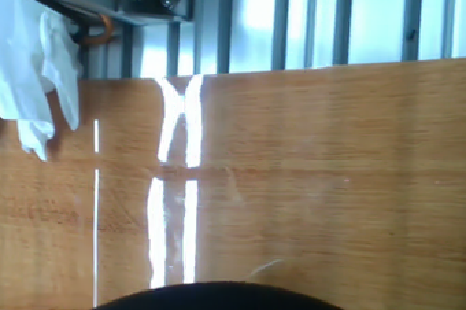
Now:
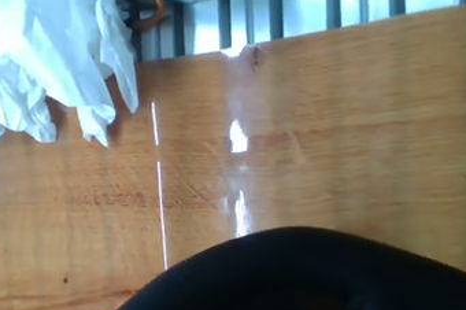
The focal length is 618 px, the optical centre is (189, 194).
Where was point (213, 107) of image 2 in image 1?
[154, 134]
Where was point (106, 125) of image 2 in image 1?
[45, 139]
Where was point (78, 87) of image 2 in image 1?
[16, 99]
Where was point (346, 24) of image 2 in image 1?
[290, 66]
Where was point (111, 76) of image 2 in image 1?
[53, 91]
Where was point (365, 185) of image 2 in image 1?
[295, 231]
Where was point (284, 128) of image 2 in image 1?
[222, 163]
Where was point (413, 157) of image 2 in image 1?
[343, 208]
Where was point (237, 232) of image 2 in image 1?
[168, 264]
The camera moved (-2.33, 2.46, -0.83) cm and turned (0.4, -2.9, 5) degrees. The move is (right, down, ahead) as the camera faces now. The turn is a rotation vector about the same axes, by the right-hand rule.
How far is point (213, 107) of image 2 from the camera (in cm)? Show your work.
Match in image 1: (154, 134)
Lens distortion: small
Without the rotation = (154, 134) rotated by (-0.4, 2.9, -5) degrees = (180, 140)
Disparity in x = 180 - 213 = -33 px
Pixels from centre = 180 - 189 = -9 px
Depth = (focal length * move right - pixels from centre * move ahead) / disparity = (618 * (-2.33) - (-9) * (-0.83)) / (-33) = (-1439.94 - 7.47) / (-33) = -1447.41 / (-33) = 43.9 cm
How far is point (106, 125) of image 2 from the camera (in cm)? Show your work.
Match in image 1: (45, 139)
Lens distortion: small
Without the rotation = (45, 139) rotated by (-0.4, 2.9, -5) degrees = (74, 155)
Disparity in x = 74 - 106 = -32 px
Pixels from centre = 74 - 189 = -115 px
Depth = (focal length * move right - pixels from centre * move ahead) / disparity = (618 * (-2.33) - (-115) * (-0.83)) / (-32) = (-1439.94 - 95.45) / (-32) = -1535.39 / (-32) = 48.0 cm
